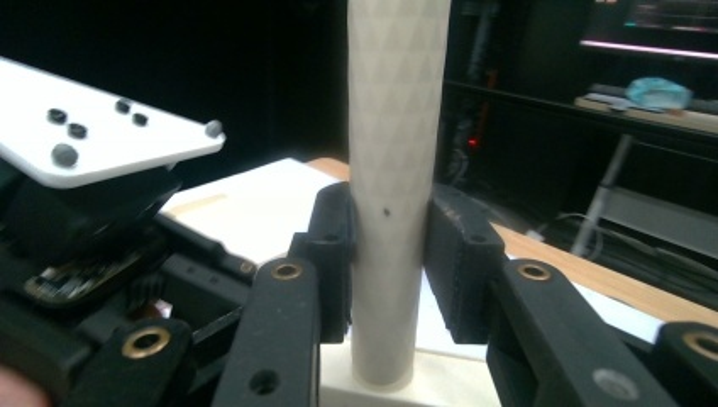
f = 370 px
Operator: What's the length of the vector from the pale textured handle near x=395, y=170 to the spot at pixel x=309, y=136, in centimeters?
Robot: 158 cm
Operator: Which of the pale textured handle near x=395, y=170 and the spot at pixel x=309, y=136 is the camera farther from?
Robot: the spot at pixel x=309, y=136
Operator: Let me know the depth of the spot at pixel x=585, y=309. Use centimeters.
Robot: 6 cm
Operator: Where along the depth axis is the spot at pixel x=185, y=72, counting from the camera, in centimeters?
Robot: 113 cm
